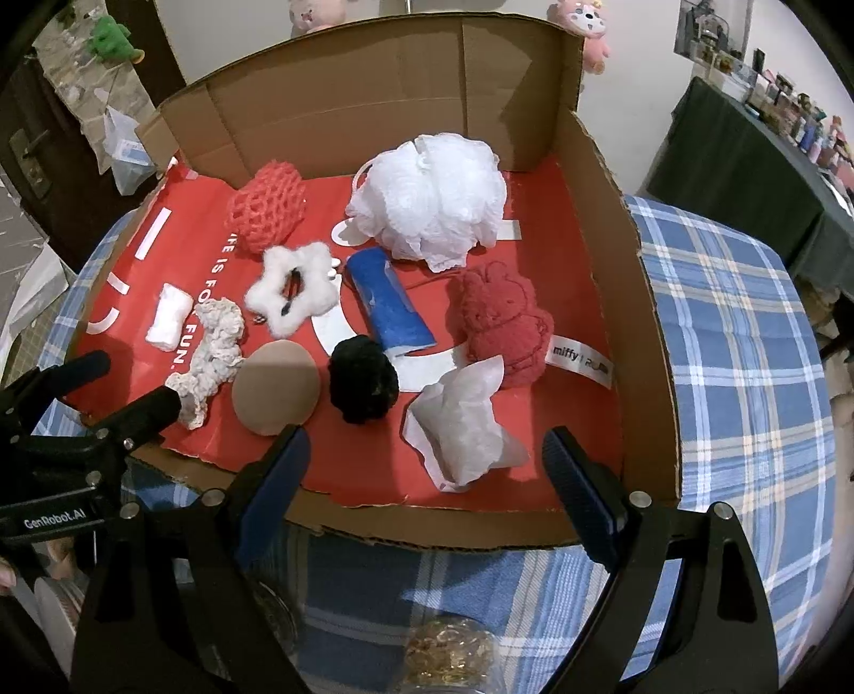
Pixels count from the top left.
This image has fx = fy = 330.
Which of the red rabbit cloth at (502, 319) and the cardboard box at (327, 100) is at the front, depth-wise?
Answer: the red rabbit cloth
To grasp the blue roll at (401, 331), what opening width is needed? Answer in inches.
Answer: 0.9 inches
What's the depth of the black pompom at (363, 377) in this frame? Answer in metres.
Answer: 0.141 metres
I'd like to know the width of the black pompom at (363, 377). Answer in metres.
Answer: 0.032 metres
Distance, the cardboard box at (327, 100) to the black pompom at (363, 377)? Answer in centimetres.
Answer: 21.6 centimetres
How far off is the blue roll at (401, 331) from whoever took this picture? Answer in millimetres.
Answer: 167 millimetres
